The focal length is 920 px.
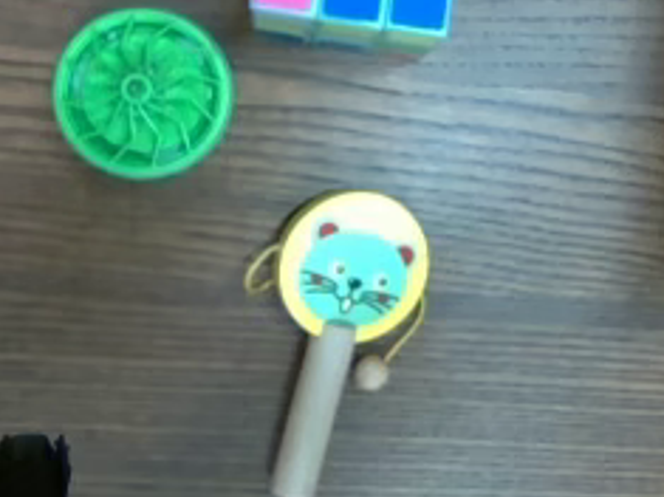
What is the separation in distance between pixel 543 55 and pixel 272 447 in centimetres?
16.3

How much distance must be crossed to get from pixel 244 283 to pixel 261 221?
0.021 metres

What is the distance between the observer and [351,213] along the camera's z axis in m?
0.299

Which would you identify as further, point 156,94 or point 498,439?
point 498,439

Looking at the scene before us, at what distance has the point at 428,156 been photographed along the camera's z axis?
12.43 inches

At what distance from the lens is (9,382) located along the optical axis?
319mm

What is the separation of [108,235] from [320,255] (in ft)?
0.227

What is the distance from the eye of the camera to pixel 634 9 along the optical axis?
1.026 feet

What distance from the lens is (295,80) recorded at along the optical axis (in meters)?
0.312

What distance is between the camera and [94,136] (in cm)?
28.9

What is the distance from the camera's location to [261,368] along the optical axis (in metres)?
0.321

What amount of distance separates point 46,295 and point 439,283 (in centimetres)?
12.6

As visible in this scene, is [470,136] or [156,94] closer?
[156,94]

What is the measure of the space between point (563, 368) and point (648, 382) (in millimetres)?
33

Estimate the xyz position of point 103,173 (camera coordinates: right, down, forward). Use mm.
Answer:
(-71, -25, 313)

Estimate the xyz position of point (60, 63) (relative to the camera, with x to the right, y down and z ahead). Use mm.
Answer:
(-78, -55, 287)

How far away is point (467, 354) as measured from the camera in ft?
1.058

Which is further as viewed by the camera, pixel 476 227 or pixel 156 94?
pixel 476 227

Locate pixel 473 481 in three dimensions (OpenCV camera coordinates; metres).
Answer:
(0.050, 0.081, 0.327)

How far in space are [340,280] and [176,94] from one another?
3.02 inches

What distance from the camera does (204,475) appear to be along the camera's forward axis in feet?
1.061
